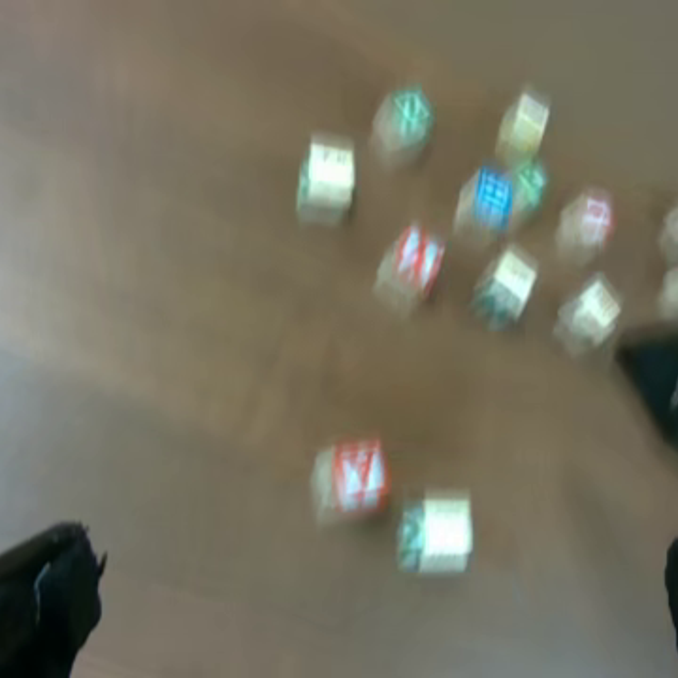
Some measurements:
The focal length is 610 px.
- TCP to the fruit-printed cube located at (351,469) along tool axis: 19.5 cm
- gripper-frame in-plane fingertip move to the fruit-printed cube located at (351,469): 2.2 cm left; 13.5 cm down
